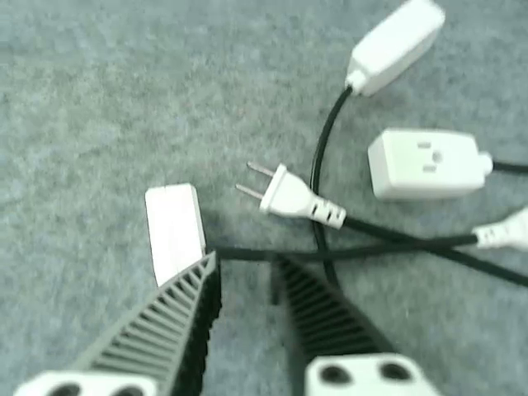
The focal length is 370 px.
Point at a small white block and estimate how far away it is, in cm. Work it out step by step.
Pixel: (175, 232)
Edges: (150, 237), (203, 230)
Apparent span = sqrt((203 - 150)**2 + (237 - 230)**2) = 53 px
Physical span ~ 2.1 cm
Distance from the camera = focal length * physical span / apparent span = 370 * 2.1 / 53 = 14.7 cm
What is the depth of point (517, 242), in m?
0.175
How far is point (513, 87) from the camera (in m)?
0.217
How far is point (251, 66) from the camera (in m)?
0.215
